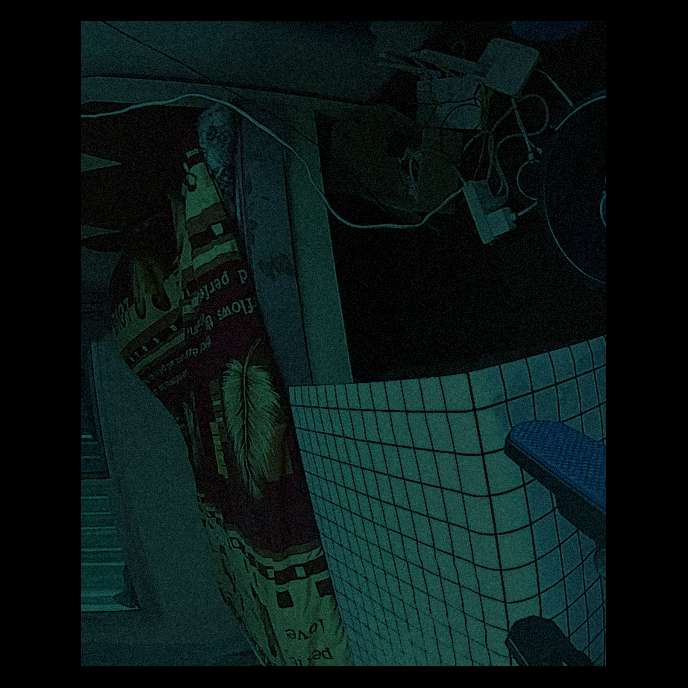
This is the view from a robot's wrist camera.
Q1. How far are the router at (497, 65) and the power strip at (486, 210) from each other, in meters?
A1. 0.309 m.

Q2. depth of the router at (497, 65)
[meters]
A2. 0.762 m.

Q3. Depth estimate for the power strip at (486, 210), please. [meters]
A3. 0.869 m.

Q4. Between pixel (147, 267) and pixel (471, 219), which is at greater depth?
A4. Pixel (147, 267).

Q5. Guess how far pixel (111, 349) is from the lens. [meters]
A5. 2.137 m.

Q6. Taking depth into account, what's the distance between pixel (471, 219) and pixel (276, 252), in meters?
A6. 0.446 m.

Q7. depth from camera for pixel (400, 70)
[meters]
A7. 1.005 m.

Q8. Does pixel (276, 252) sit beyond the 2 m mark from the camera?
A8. No.

